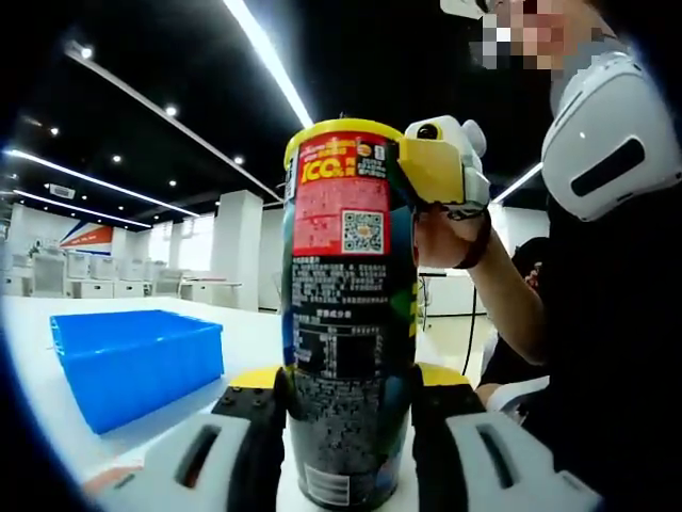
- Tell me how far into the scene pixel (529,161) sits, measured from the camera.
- The camera is 276 centimeters from pixel (529,161).
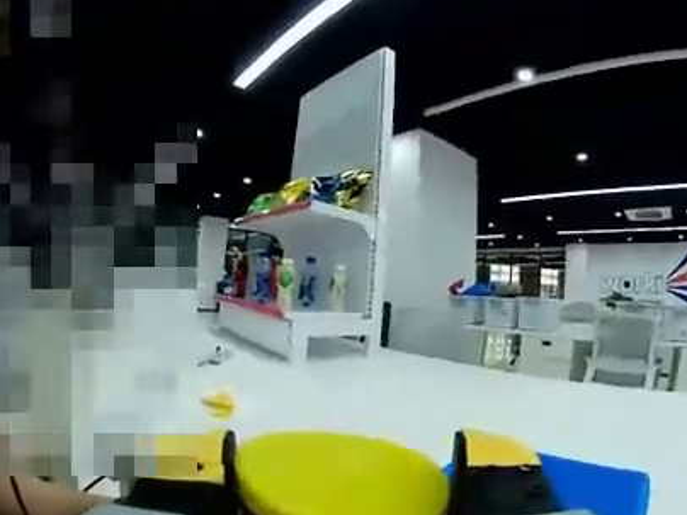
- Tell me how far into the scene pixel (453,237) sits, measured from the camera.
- The camera is 330 centimeters from pixel (453,237).
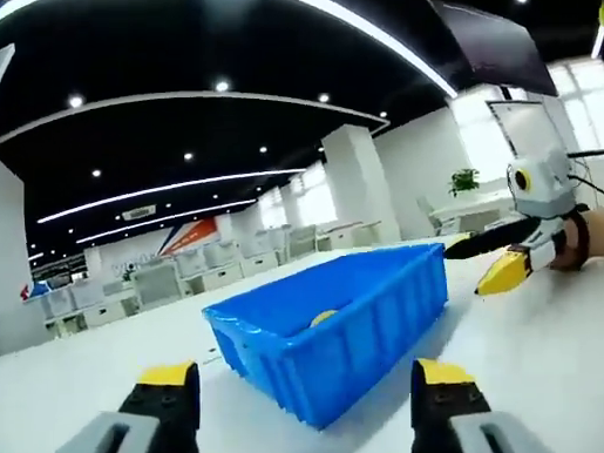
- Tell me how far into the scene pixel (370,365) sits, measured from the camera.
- The camera is 15 centimeters from pixel (370,365).
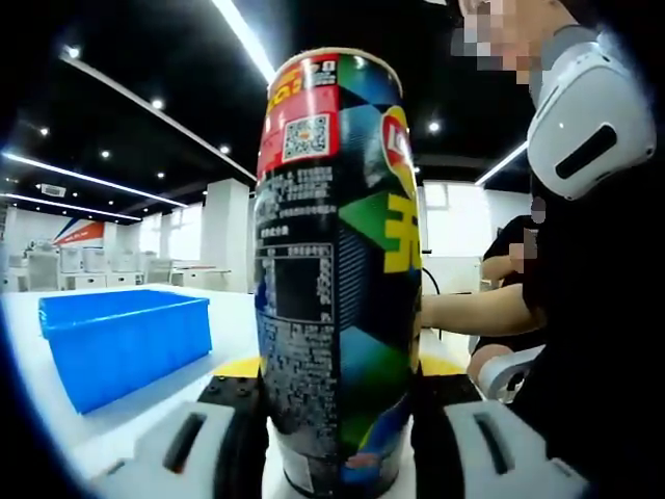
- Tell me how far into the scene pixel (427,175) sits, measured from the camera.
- The camera is 433 centimeters from pixel (427,175).
